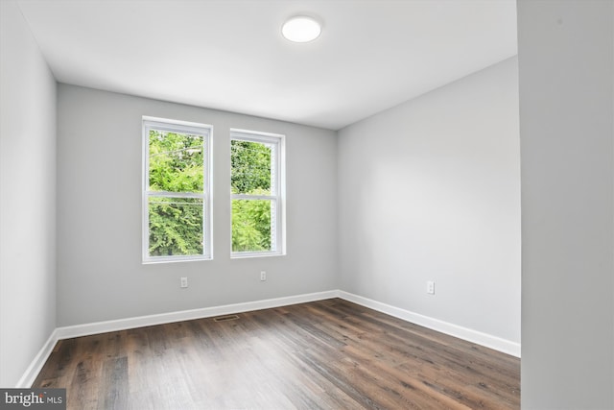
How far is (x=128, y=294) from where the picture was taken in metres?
3.51

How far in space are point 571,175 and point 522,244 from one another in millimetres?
155

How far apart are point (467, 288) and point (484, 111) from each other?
5.40ft

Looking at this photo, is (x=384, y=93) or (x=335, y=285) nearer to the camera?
(x=384, y=93)

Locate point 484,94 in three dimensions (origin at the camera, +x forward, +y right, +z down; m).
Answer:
(3.01, 1.62, -1.00)

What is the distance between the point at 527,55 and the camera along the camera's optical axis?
65 cm

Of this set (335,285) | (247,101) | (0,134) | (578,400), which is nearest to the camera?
(578,400)

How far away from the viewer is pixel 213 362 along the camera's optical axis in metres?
2.65

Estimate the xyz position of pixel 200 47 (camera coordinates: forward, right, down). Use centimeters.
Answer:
(262, -85, -125)

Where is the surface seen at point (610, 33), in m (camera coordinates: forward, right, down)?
(0.52, 0.48, -0.27)

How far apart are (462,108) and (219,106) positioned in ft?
8.77

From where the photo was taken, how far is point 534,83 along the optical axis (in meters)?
0.63

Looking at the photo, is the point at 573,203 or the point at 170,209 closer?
the point at 573,203

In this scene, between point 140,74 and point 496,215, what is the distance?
137 inches

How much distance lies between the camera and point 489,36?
8.14ft

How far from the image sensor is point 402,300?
3.82 metres

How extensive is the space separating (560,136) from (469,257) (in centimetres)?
283

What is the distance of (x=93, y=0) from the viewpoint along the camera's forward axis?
207cm

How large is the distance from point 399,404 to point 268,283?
8.53ft

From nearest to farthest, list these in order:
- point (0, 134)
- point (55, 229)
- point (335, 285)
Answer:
point (0, 134) → point (55, 229) → point (335, 285)

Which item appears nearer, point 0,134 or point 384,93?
point 0,134

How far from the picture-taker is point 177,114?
12.6 feet

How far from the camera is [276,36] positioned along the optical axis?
97.9 inches
